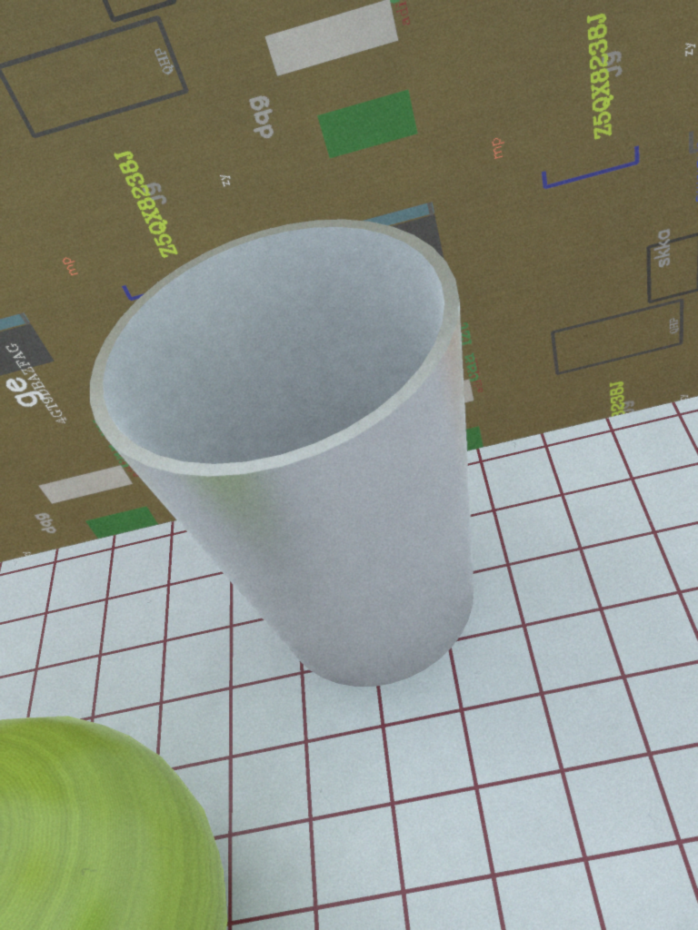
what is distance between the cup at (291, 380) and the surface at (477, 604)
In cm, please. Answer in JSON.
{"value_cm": 8.0}

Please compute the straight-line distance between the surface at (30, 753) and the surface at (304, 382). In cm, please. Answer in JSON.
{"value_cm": 11.5}

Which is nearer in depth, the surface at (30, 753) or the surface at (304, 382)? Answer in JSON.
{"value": "surface at (30, 753)"}

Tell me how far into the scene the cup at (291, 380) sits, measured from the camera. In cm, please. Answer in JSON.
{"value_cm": 24.4}

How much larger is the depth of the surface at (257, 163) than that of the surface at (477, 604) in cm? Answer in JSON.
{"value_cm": 32.2}

